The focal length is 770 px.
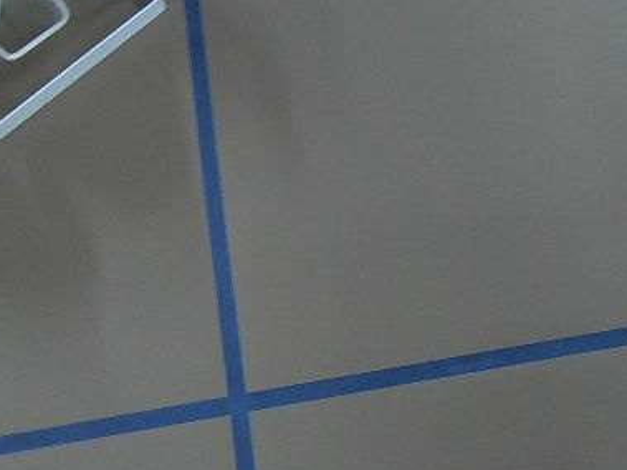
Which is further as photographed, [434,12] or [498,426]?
[434,12]

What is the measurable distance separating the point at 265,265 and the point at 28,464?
0.17 meters

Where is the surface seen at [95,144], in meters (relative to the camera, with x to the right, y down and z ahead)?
(-0.127, -0.053, 0.454)

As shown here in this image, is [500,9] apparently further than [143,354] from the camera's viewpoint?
Yes

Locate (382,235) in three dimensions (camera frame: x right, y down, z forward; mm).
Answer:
(39, 0, 434)

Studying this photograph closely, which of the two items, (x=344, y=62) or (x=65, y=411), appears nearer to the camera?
(x=65, y=411)

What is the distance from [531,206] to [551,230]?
0.02m

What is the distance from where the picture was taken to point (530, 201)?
0.43m

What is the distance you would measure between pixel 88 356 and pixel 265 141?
156 millimetres

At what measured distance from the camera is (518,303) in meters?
0.42

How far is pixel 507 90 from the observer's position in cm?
44.8

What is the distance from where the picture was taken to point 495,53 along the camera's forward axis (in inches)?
17.82

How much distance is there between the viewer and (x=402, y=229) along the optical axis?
43.4 centimetres

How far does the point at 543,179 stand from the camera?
43.6 cm

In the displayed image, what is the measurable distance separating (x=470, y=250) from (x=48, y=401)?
246 millimetres

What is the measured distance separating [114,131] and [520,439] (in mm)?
287

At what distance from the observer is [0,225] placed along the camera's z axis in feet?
1.47

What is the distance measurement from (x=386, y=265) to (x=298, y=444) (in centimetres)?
10.8

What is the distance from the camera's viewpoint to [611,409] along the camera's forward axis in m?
0.41

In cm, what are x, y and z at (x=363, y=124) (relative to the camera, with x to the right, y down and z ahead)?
(2.9, -6.4, 44.8)

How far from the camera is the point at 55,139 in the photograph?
45.6cm
